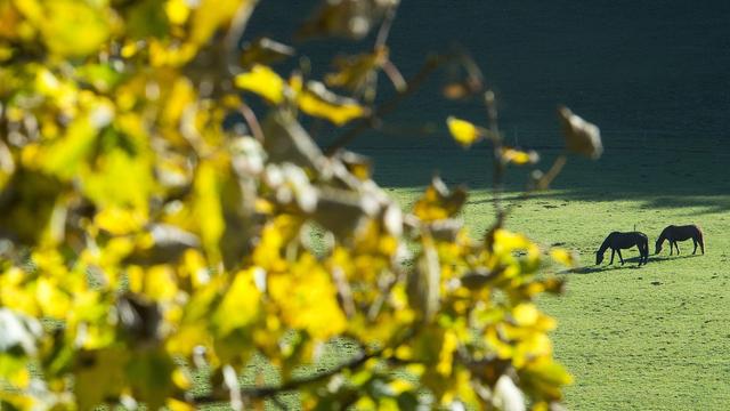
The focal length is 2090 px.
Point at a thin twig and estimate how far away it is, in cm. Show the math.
Position in the image: (293, 383)
Endpoints: (195, 403), (382, 351)
Apparent span = sqrt((382 - 195)**2 + (403 - 351)**2) = 194 px
Real span ~ 27.9 cm
Depth = focal length * real span / apparent span = 2090 * 27.9 / 194 = 300.6 cm
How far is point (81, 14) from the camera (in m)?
2.184
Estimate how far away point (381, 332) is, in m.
3.093
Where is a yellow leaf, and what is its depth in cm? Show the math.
Position in the image: (209, 208)
Endpoints: (204, 162), (213, 260)
Apparent span = sqrt((213 - 204)**2 + (260 - 162)**2) = 98 px
Real span ~ 10.5 cm
Depth = focal length * real span / apparent span = 2090 * 10.5 / 98 = 223.9 cm
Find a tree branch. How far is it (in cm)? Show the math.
Position in the image: (388, 104)
Endpoints: (325, 154), (447, 56)
Apparent span = sqrt((447 - 325)**2 + (154 - 56)**2) = 156 px
Real span ~ 19.7 cm
Depth = focal length * real span / apparent span = 2090 * 19.7 / 156 = 263.9 cm
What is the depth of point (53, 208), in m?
2.245
